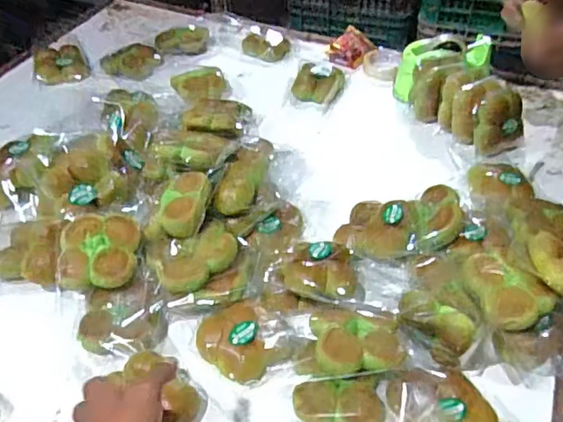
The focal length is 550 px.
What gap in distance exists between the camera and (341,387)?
638 mm

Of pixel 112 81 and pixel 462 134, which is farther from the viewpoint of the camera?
pixel 112 81

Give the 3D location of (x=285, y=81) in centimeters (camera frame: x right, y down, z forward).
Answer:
(0.9, -27.0, 113.8)

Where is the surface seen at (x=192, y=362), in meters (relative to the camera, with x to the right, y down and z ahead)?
(-0.112, 0.192, 0.699)

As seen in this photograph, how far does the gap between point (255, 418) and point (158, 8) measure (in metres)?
1.107

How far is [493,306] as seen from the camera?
67.6cm

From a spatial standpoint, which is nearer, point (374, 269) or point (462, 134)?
point (374, 269)

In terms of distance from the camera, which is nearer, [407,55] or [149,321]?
[149,321]

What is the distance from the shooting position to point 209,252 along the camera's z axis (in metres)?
0.737

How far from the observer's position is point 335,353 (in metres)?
0.634

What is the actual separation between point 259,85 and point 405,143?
326 mm

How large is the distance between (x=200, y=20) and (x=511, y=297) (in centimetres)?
97.9

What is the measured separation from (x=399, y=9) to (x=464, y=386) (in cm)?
133.1

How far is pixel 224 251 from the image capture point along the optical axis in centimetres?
74.2

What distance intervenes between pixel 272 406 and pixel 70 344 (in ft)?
0.888

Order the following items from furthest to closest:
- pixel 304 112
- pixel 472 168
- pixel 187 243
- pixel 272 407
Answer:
pixel 304 112 → pixel 472 168 → pixel 187 243 → pixel 272 407

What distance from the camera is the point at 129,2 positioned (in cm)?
141.1

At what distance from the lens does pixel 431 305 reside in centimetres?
64.3

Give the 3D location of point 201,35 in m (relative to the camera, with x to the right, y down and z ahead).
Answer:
(-0.176, -0.388, 1.213)

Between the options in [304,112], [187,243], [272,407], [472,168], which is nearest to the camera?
[272,407]

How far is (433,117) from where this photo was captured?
40.44 inches

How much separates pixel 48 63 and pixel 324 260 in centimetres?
79.6

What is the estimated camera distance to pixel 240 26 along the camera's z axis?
130.2 centimetres
